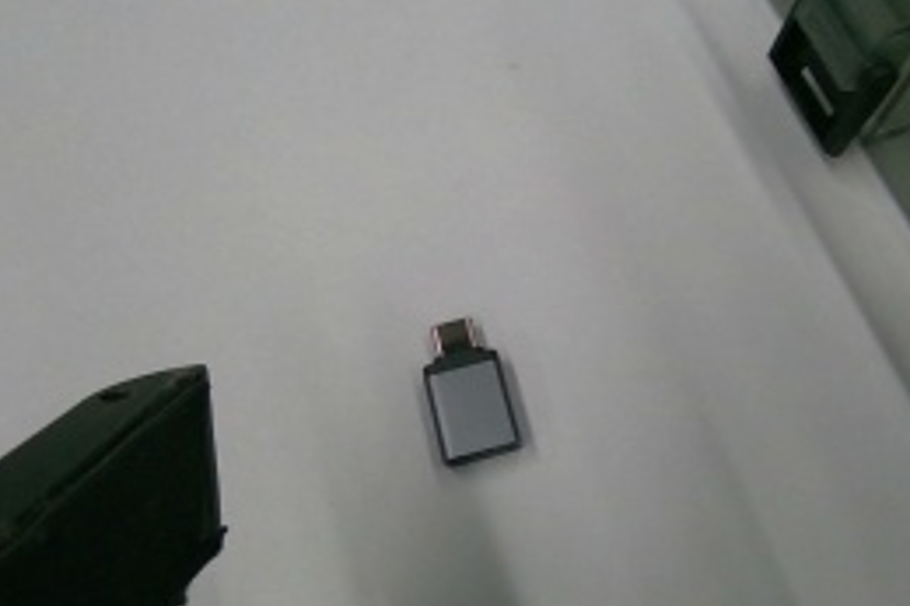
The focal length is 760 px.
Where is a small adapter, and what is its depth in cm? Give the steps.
Pixel: (477, 429)
Edge pixels: (447, 322), (484, 457)
Size in pixels = sqrt((484 - 447)^2 + (457 - 322)^2) = 140 px
Real size: about 2.7 cm
Depth = focal length * real size / size in pixels = 760 * 2.7 / 140 = 14.7 cm
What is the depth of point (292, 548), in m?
0.136
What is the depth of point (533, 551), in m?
0.134
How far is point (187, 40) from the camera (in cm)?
17.9
